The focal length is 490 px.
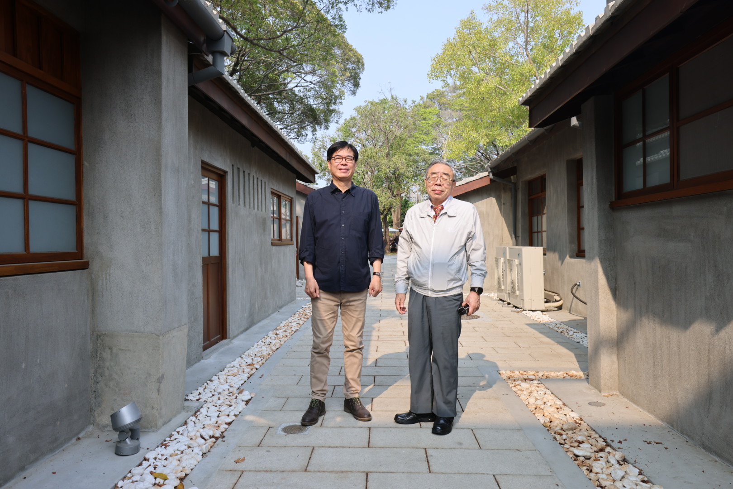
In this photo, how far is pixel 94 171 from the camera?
334cm

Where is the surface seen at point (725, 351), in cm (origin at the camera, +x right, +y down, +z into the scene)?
(204, 61, 279)

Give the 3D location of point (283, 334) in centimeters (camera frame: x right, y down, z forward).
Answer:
(-119, 129, 700)

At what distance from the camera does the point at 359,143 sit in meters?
32.2

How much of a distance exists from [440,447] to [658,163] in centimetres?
257

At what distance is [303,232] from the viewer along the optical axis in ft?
11.8

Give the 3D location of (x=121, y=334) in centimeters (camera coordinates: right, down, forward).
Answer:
(-166, 61, 331)

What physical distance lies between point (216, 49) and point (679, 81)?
338cm

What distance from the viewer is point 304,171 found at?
1073 centimetres

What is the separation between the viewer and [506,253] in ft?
32.3

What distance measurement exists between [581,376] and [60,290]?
175 inches

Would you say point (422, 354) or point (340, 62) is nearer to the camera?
point (422, 354)

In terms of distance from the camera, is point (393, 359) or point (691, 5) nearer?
point (691, 5)

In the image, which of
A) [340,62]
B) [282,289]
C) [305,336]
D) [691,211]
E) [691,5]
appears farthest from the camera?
[340,62]

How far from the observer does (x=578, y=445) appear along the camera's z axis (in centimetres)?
314

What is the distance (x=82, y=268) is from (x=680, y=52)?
421 cm

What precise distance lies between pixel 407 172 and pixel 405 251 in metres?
27.3

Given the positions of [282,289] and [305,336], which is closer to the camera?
[305,336]

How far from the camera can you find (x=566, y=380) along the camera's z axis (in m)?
4.56

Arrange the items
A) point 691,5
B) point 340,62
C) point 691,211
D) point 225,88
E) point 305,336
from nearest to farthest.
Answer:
point 691,5, point 691,211, point 225,88, point 305,336, point 340,62

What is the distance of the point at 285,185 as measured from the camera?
1080 centimetres

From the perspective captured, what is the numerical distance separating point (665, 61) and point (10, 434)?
183 inches

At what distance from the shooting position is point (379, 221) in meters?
3.78
